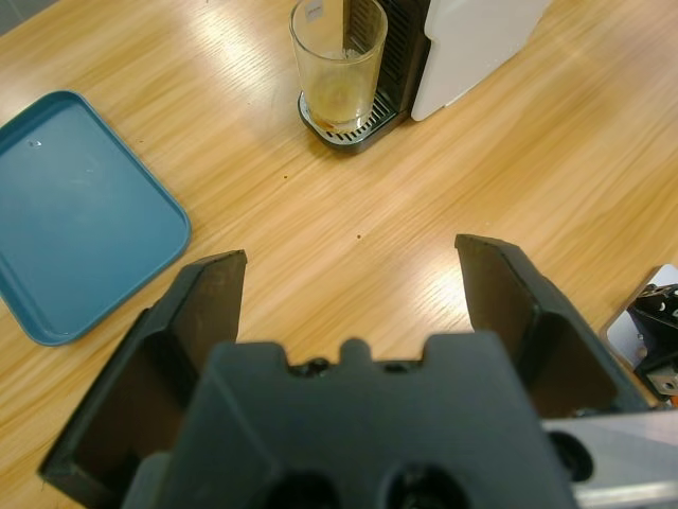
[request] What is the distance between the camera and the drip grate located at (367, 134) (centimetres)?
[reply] 30.8
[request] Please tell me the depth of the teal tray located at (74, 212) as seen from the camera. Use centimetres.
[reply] 30.6
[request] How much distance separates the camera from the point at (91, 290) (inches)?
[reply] 11.4
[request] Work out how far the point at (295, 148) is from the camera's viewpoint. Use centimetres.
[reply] 32.9
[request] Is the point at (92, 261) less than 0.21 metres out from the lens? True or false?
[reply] false
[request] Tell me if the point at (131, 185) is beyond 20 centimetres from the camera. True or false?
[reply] true
